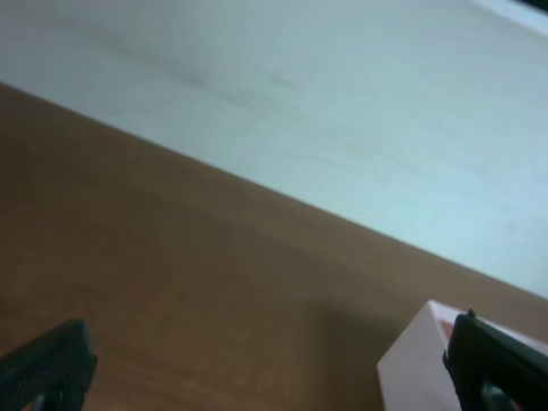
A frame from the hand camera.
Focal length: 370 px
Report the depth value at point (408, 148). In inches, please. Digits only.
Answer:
22.9
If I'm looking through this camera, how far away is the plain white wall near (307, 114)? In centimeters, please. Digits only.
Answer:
57.5
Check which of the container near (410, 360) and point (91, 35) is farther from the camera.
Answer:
point (91, 35)
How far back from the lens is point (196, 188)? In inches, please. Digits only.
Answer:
21.1
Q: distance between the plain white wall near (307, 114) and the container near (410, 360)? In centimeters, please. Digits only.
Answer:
38.1
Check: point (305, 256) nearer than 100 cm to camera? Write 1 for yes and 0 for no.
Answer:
1
